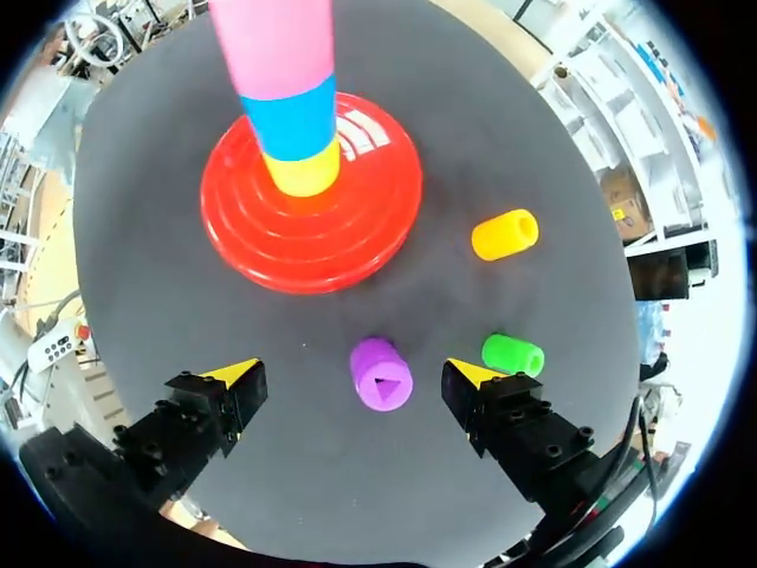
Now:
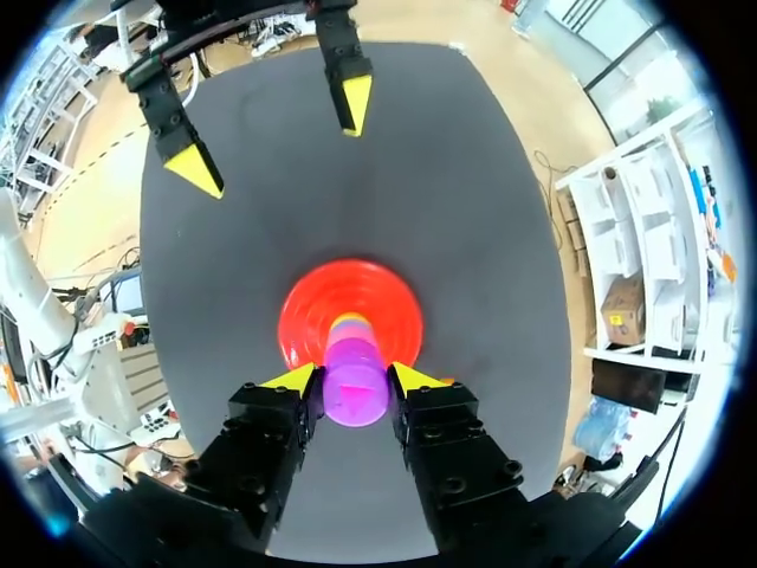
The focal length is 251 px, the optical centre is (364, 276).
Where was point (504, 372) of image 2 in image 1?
[549, 210]
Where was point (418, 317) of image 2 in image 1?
[395, 126]
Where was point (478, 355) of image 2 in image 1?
[506, 185]
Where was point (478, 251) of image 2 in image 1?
[444, 76]
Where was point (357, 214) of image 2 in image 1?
hidden
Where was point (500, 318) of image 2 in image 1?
[509, 140]
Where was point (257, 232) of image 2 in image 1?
[178, 126]
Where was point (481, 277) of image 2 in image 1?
[462, 97]
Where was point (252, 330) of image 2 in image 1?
[174, 231]
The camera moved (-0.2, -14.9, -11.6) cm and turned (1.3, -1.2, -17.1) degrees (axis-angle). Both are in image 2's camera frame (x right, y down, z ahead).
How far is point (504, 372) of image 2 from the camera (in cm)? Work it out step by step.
Match in image 1: (549, 210)
Lens distortion: too large to triangulate
Depth by eye ≈ 31.6 cm
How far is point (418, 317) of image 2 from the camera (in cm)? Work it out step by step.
Match in image 1: (395, 126)
Lens distortion: too large to triangulate
Depth by eye ≈ 28.8 cm
